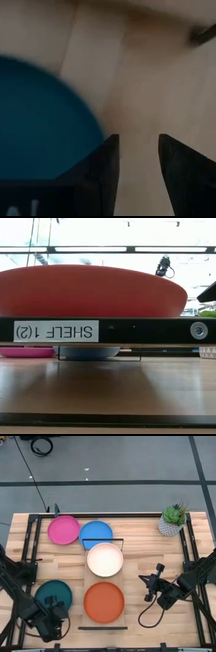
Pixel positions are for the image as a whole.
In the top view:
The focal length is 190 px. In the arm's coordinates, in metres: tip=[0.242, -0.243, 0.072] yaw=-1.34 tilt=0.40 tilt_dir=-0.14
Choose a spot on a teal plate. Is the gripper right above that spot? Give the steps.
Teal plate: pixel (2, 120)
Spot straight below the gripper: (123, 131)
Error right in the image ~ -0.105 m
Error up in the image ~ 0.011 m
Image right, in the arm's axes = (cos(yaw), sin(yaw)) = (cos(-1.34), sin(-1.34)) = (0.229, -0.973)
Image up, in the arm's axes = (-sin(yaw), cos(yaw)) = (0.973, 0.229)
Move = error right * image right + error up * image up = -0.105 * (0.229, -0.973) + 0.011 * (0.973, 0.229) = (-0.013, 0.105) m
Target = tip + move = (0.242, -0.243) + (-0.013, 0.105) = (0.229, -0.138) m
Distance to move = sqrt((-0.013)**2 + 0.105**2) = 0.106 m
Lined up (within 0.02 m)? 0.106 >= 0.02, so no
